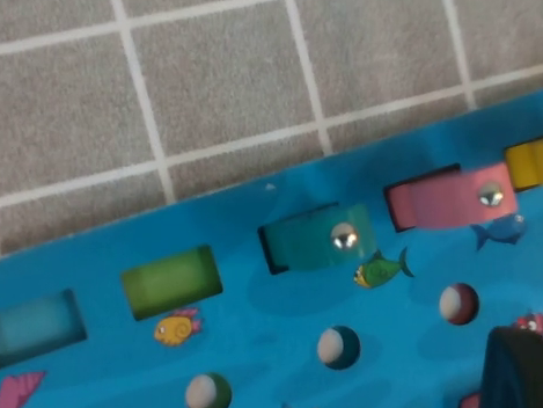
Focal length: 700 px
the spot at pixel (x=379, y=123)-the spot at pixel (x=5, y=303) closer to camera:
The spot at pixel (x=5, y=303).
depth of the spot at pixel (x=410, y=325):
20.4cm.
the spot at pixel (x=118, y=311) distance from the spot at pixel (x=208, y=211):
3.6cm.
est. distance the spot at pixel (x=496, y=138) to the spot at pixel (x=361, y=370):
7.9cm.
